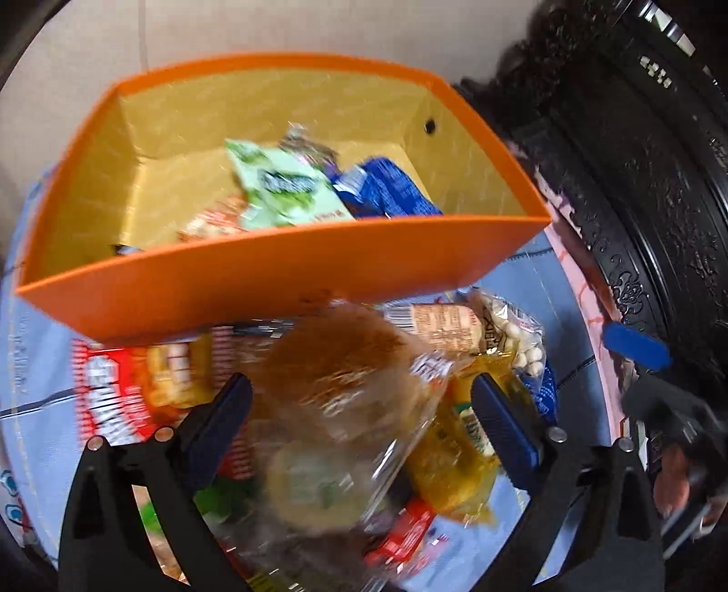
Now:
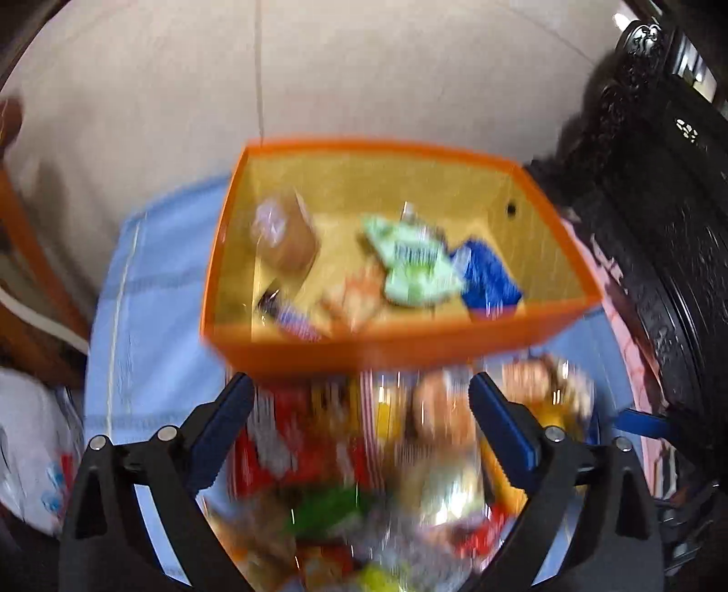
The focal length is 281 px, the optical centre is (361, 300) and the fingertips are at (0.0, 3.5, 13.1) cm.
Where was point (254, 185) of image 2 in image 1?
[127, 129]
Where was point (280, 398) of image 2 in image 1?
[123, 362]
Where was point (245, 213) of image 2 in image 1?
[112, 160]
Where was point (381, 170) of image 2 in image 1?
[266, 90]
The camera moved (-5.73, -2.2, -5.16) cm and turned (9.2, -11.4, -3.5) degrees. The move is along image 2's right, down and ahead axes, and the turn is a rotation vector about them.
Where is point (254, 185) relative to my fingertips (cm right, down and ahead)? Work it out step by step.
Match in image 1: (127, 129)
Lens distortion: too large to triangulate
Depth ~ 27.0 cm
Right of the camera ~ -11.7 cm
Down from the camera ~ -12.4 cm
Offset = (right, down, depth) - fingertips = (-11.7, -12.4, 27.0) - (0.0, 3.5, 13.1) = (-11.7, -15.9, 13.9) cm
Would the fingertips close on that exact spot? no
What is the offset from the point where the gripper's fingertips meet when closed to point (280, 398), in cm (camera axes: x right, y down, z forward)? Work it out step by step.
Match in image 1: (123, 362)
Lens distortion: too large to triangulate
Depth ~ 18.5 cm
Right of the camera ~ -5.8 cm
Down from the camera ~ 7.0 cm
Offset = (right, down, depth) - fingertips = (-5.8, 7.0, 18.5) - (0.0, 3.5, 13.1) = (-5.8, 3.5, 5.4) cm
Would the fingertips close on that exact spot? no
